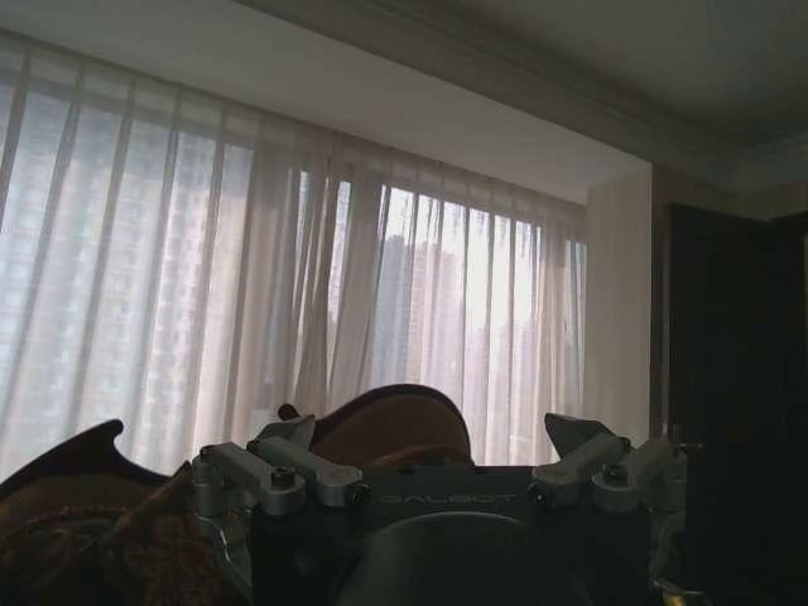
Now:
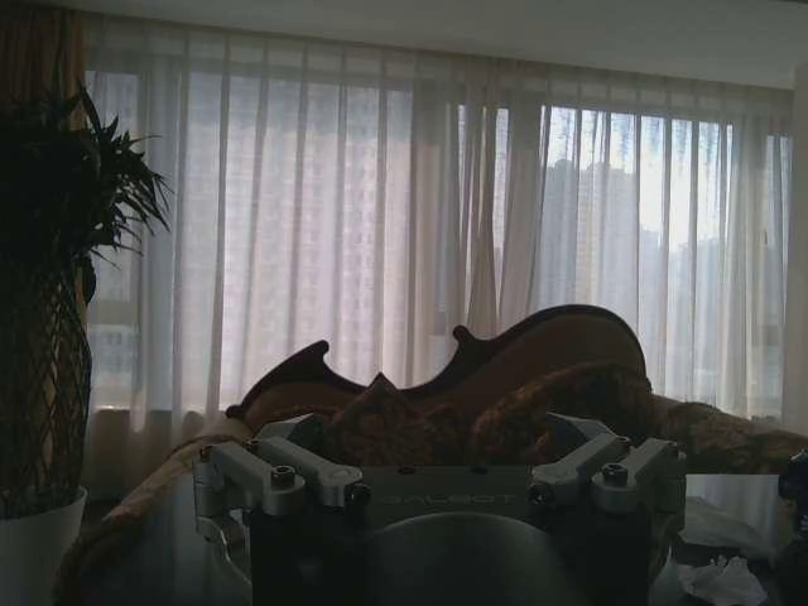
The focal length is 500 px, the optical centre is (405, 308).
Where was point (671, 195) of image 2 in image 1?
[492, 281]
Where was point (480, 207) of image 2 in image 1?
[316, 276]
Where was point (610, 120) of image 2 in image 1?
[443, 208]
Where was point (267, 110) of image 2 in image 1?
[74, 139]
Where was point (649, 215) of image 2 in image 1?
[474, 298]
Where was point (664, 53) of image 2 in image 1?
[491, 157]
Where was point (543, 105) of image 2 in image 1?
[384, 185]
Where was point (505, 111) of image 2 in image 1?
[347, 185]
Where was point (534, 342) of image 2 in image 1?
[365, 423]
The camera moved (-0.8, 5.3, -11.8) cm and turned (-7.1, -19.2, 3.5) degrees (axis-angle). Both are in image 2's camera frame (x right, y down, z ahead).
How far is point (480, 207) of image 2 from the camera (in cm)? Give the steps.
In image 1: (316, 276)
Lens distortion: small
With the camera's turn undone = (316, 276) rotated by (7.1, 19.2, -3.5) degrees = (481, 213)
Shift in y = 213 − 207 = 6 px, too small to triangulate
Estimated depth ≈ 265.4 cm
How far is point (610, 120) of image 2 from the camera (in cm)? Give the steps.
In image 1: (443, 208)
Lens distortion: small
With the camera's turn undone = (443, 208) rotated by (7.1, 19.2, -3.5) degrees = (618, 121)
Shift in x = 618 − 610 = 8 px, too small to triangulate
Estimated depth ≈ 278.9 cm
